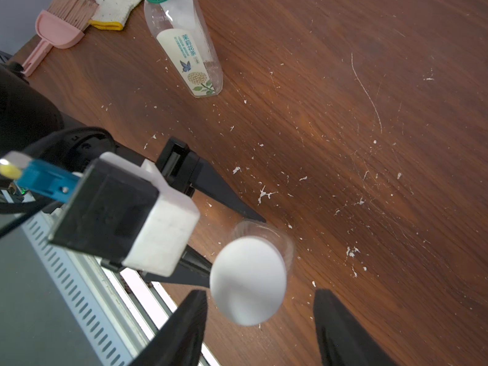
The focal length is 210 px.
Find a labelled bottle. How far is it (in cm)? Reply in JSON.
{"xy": [174, 17], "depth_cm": 23.9}
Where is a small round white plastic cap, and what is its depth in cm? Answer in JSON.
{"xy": [236, 295], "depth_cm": 10.2}
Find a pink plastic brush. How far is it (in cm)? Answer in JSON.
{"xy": [62, 24], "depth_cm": 42.0}
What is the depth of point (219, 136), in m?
0.352
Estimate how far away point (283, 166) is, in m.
0.332
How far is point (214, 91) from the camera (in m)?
0.353
